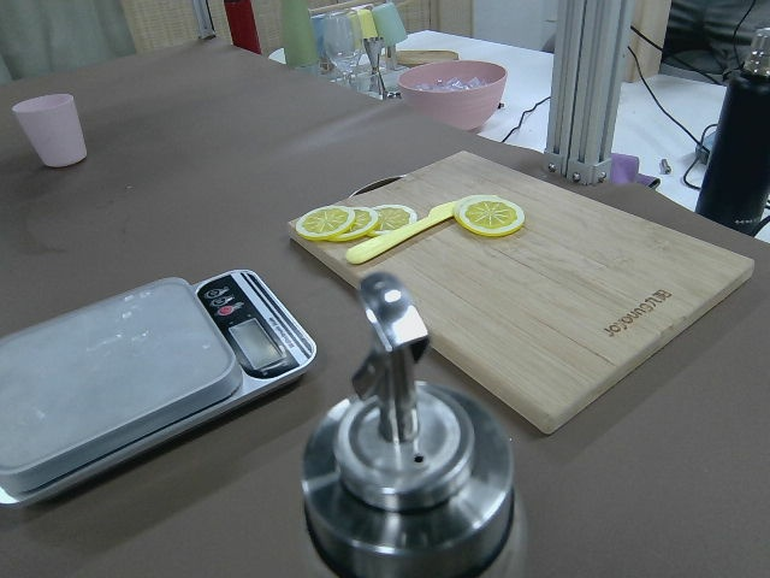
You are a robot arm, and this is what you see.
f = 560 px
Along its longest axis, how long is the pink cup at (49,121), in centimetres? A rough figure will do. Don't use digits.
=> ten centimetres
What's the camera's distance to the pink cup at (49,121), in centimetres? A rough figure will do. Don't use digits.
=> seventy-three centimetres
